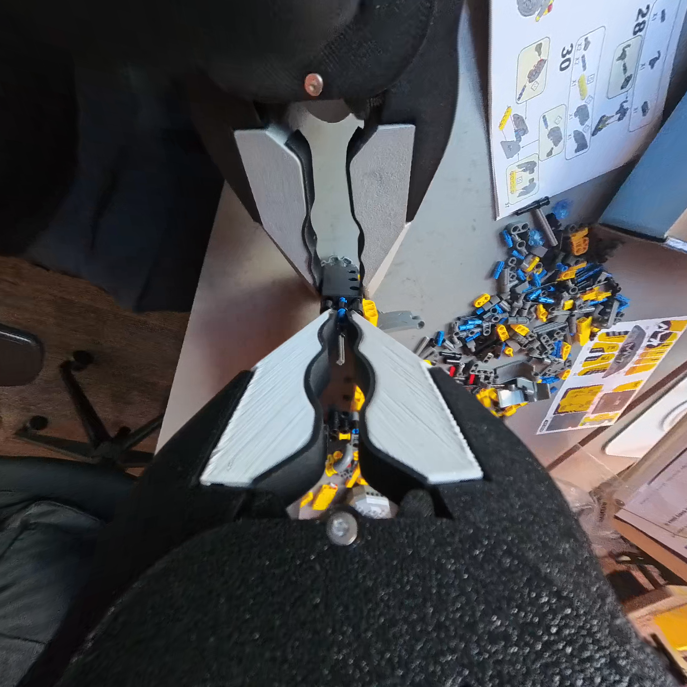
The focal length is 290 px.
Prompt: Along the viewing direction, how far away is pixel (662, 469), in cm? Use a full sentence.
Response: Pixel (662, 469) sits 37.8 centimetres from the camera.

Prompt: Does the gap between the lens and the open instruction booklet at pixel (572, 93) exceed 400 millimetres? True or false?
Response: false

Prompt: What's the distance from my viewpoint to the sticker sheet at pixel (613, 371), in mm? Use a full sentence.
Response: The z-distance from the camera to the sticker sheet at pixel (613, 371) is 374 millimetres.

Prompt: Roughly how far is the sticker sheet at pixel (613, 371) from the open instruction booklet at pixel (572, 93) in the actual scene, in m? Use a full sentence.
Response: A string stretched from the sticker sheet at pixel (613, 371) to the open instruction booklet at pixel (572, 93) would measure 0.334 metres.

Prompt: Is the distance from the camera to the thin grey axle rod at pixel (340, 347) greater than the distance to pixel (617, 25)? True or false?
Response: false

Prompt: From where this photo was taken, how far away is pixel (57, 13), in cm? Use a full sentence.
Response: Seen from the camera, pixel (57, 13) lies at a depth of 3.5 centimetres.

